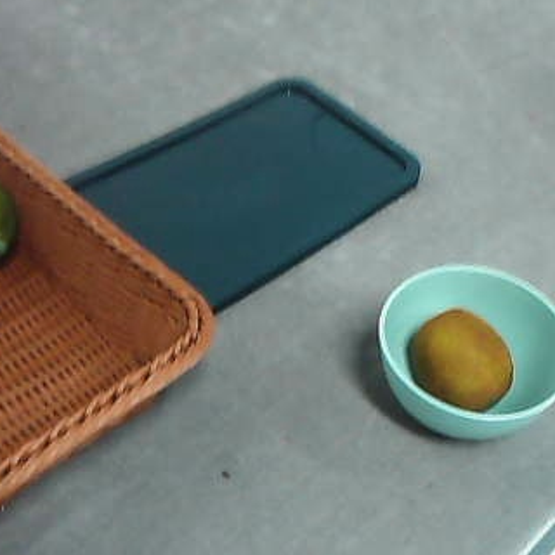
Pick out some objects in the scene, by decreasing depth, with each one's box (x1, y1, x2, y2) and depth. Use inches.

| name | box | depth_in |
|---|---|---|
| dark green tray | [69, 80, 420, 309] | 23.4 |
| brown round fruit | [409, 309, 513, 411] | 18.9 |

